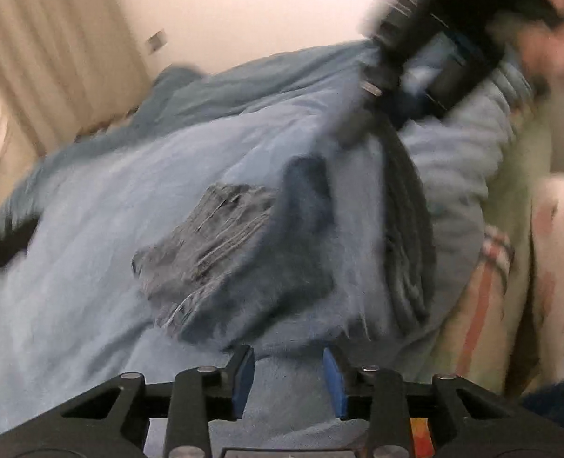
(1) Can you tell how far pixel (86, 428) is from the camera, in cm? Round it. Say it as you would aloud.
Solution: six centimetres
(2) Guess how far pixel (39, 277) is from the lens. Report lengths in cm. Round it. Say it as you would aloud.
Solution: fifty-five centimetres
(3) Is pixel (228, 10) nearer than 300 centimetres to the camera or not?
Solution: yes
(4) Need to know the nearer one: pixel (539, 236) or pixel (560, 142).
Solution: pixel (539, 236)
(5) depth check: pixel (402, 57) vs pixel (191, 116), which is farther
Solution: pixel (191, 116)
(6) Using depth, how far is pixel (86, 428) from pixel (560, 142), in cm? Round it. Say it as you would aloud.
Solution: ninety-seven centimetres
